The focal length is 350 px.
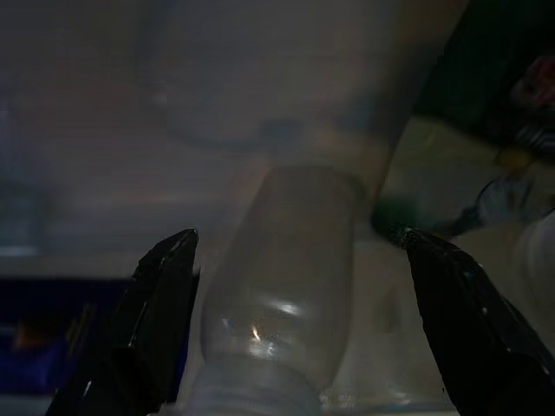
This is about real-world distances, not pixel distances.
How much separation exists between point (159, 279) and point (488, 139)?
12.2 cm

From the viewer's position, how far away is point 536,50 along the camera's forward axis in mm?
101

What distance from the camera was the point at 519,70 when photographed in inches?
4.19

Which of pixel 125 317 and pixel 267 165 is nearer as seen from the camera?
pixel 125 317

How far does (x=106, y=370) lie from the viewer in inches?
2.48

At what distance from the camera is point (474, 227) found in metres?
0.161

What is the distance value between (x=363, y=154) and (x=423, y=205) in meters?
0.040

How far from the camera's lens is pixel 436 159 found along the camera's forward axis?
0.148 metres

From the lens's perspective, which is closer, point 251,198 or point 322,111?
point 322,111

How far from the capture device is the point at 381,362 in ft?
0.519

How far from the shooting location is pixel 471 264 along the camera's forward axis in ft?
0.267

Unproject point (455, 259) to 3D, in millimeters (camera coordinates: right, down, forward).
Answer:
(42, 13, 83)

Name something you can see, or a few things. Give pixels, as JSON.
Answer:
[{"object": "clear bottle", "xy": [282, 287]}]

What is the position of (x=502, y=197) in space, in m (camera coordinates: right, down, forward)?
(0.094, -0.003, 0.146)

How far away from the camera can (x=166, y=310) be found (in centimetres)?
8.0

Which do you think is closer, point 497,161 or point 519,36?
point 519,36

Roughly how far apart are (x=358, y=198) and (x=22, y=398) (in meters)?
0.188

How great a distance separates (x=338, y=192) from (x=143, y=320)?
13.7 cm
